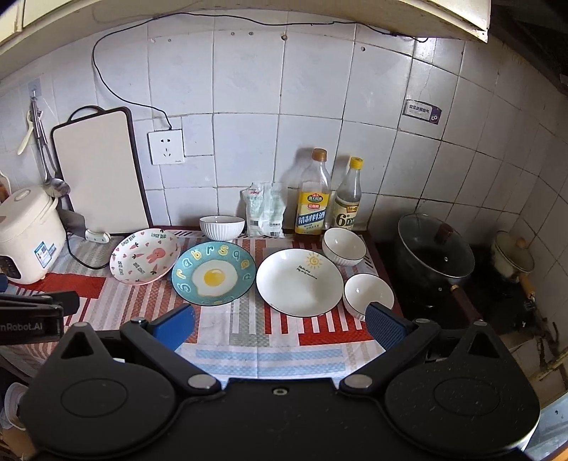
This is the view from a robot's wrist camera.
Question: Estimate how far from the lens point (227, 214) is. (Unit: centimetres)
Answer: Looks like 74.6 centimetres.

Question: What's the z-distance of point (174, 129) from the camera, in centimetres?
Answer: I'd say 55.5 centimetres.

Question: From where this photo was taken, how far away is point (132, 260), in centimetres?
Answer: That's 62.9 centimetres.

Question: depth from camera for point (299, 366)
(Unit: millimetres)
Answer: The depth is 475 millimetres.

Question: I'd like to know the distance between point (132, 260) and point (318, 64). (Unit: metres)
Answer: My estimate is 0.663 metres.

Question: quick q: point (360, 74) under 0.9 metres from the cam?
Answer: Yes

